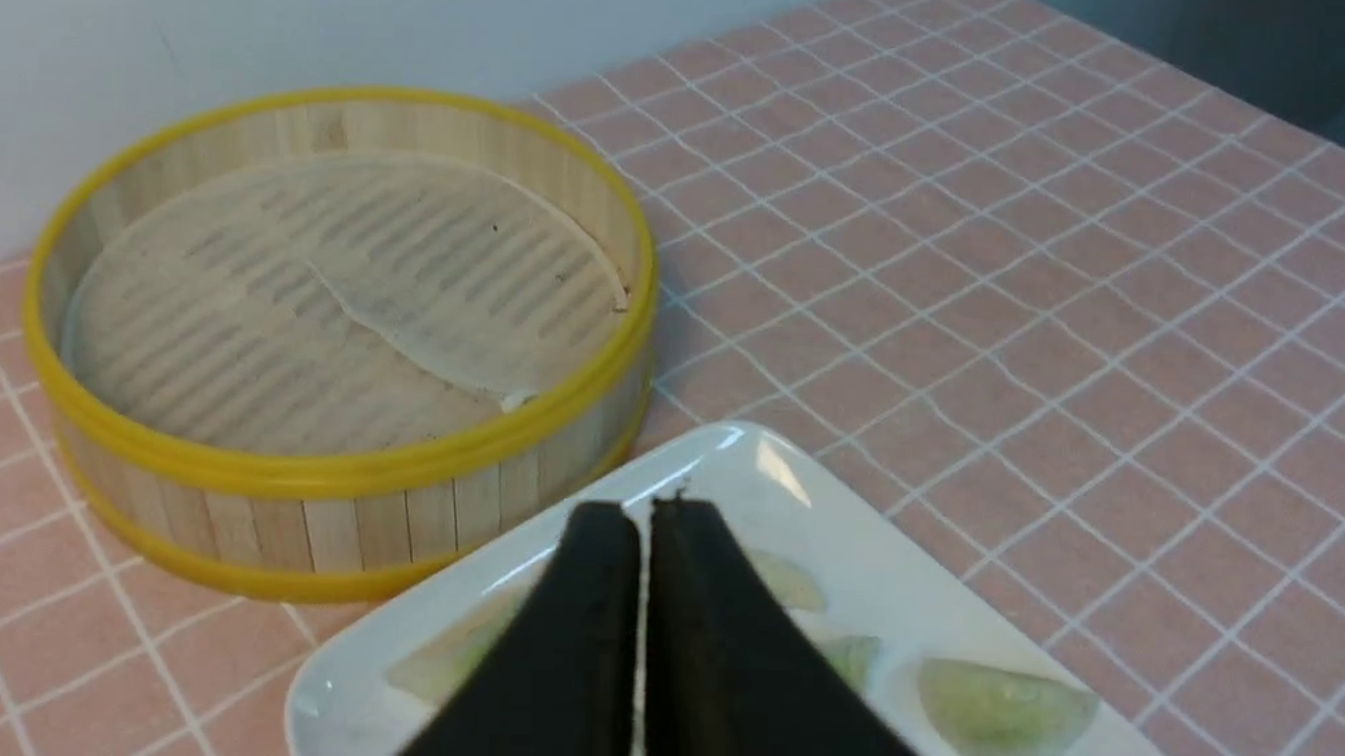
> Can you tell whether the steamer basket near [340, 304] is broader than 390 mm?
no
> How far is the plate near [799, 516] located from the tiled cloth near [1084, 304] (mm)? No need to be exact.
That's roughly 255 mm.
